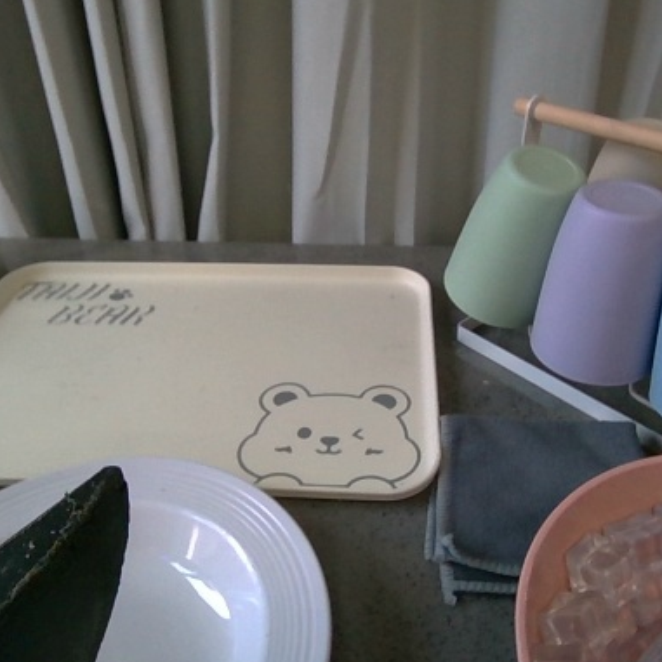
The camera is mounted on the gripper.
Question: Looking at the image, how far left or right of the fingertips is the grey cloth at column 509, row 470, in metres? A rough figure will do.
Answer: right by 0.08 metres

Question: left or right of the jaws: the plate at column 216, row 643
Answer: left

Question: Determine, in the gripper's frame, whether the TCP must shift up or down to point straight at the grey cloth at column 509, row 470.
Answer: down

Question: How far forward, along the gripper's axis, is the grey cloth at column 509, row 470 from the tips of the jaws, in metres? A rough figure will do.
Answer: around 0.24 metres

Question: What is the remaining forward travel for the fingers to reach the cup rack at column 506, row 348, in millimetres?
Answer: around 372 millimetres

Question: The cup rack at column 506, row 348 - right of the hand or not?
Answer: yes

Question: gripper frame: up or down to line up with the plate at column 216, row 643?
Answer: down

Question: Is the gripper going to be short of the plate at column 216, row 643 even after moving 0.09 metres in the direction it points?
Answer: yes

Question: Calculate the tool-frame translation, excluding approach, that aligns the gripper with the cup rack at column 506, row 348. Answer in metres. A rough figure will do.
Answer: right by 0.10 metres, down by 0.20 metres

